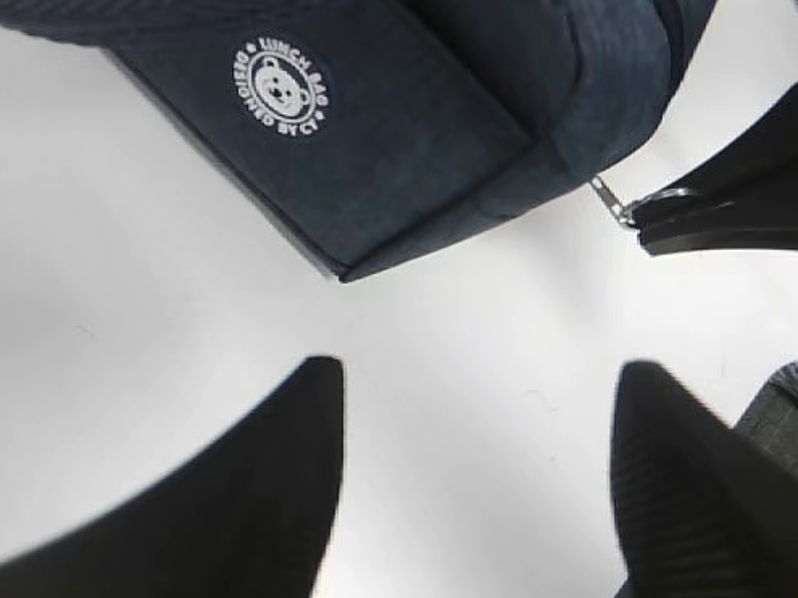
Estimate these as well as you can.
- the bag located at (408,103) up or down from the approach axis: up
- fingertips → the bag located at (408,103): 4.8 in
